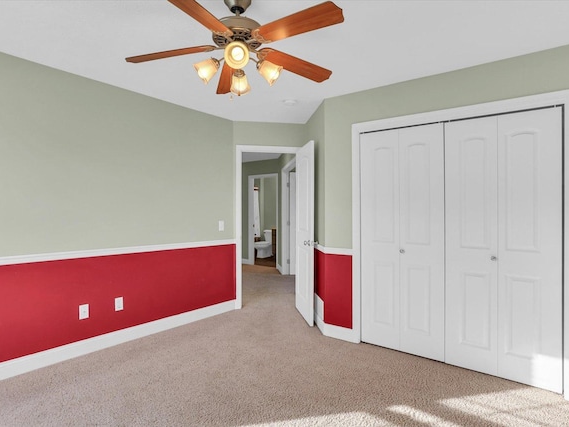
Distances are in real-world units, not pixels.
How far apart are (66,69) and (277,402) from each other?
3.08 metres

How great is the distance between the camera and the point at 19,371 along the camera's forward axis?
8.46 ft

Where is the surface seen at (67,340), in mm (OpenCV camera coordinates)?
(-1850, 1083, 2850)

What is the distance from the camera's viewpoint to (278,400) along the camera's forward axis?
2250 mm

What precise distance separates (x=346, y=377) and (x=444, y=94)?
241 cm

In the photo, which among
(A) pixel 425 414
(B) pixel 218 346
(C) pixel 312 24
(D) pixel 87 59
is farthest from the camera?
(B) pixel 218 346

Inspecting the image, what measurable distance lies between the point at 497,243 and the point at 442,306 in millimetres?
678

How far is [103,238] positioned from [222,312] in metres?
1.68

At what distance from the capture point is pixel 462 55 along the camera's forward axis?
246 centimetres

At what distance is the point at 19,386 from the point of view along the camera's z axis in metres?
2.41

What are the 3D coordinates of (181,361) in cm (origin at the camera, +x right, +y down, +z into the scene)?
(-87, 124, 281)

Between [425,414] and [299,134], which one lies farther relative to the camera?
[299,134]

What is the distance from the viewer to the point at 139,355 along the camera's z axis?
2.93 metres

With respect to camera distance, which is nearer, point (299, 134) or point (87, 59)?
point (87, 59)

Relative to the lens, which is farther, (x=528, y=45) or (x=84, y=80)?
(x=84, y=80)

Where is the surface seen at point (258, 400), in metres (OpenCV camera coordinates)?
(-0.18, 1.26, 2.25)

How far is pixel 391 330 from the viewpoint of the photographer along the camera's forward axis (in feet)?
10.0

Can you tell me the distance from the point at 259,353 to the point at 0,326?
6.55 ft

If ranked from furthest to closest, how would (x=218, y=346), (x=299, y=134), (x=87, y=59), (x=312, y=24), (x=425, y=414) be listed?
(x=299, y=134)
(x=218, y=346)
(x=87, y=59)
(x=425, y=414)
(x=312, y=24)

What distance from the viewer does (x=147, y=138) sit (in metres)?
3.42

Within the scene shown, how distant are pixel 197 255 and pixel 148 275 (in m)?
0.60

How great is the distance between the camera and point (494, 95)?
256 centimetres

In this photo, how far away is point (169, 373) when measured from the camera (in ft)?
8.54
